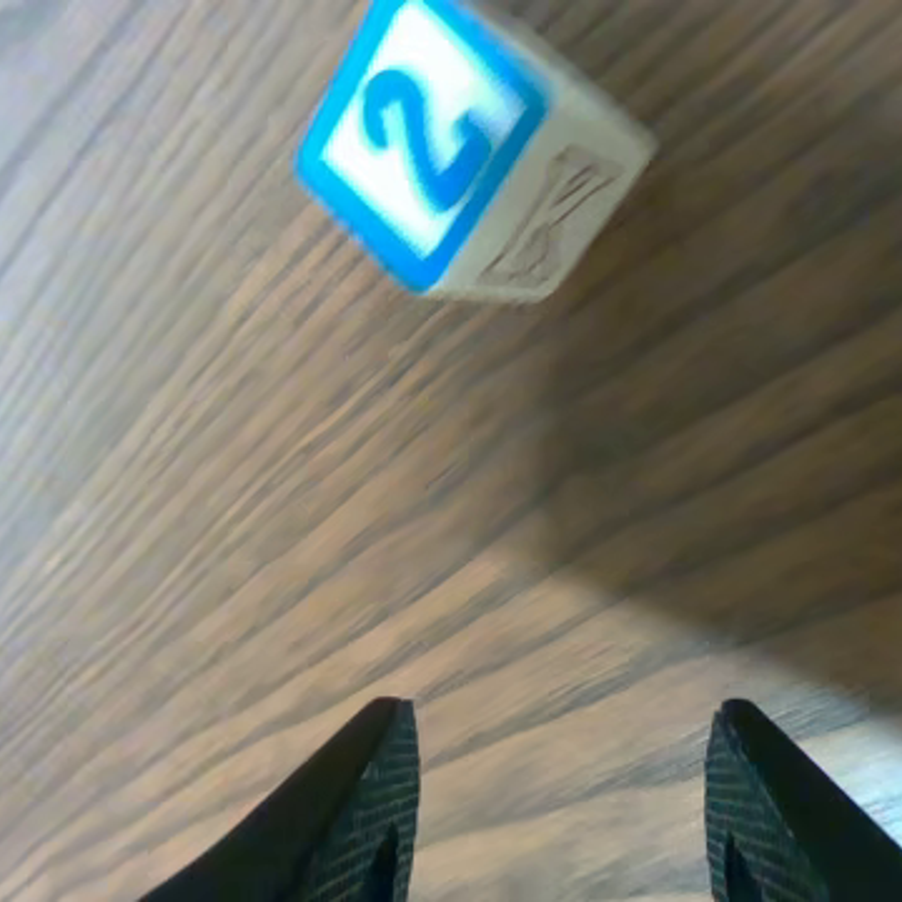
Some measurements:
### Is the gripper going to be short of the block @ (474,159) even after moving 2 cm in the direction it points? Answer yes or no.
yes

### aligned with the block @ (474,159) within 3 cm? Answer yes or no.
no

